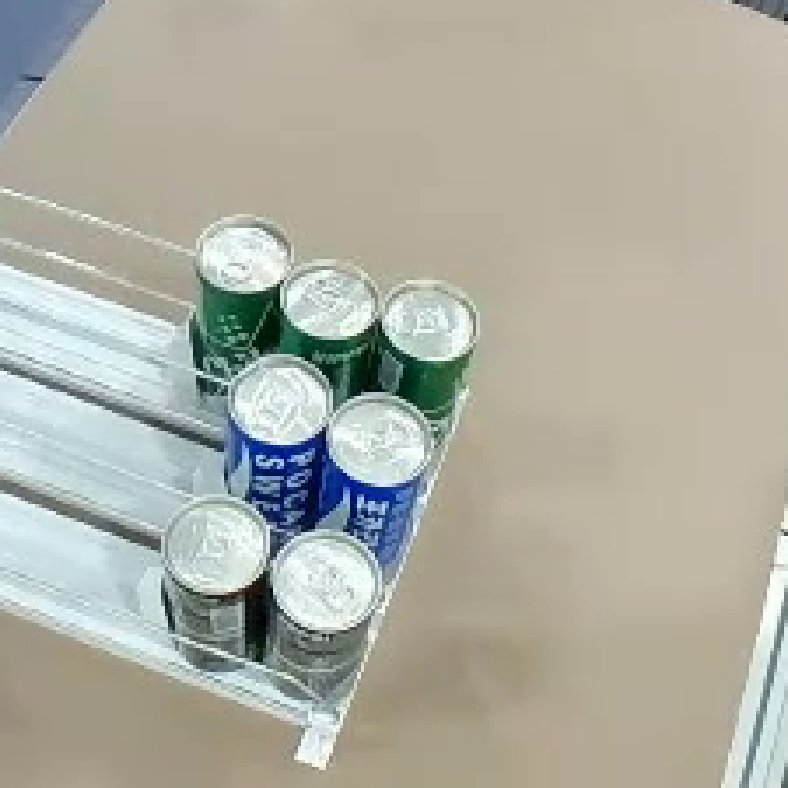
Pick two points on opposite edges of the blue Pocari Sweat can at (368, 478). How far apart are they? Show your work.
Actual size ≈ 4.7 cm
Edge pixels: (325, 466), (419, 493)
Size in pixels = √((419 - 325)² + (493 - 466)²) = 98 px
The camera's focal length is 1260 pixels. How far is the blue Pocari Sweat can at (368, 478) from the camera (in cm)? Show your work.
Distance = focal length × actual size / size in pixels = 1260 × 4.7 / 98 = 60.4 cm
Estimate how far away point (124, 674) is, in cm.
68.8
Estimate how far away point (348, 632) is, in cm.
58.5
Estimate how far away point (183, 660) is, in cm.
67.8
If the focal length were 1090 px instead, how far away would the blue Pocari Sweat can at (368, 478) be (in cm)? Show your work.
Distance = focal length × actual size / size in pixels = 1090 × 4.7 / 98 = 52.3 cm
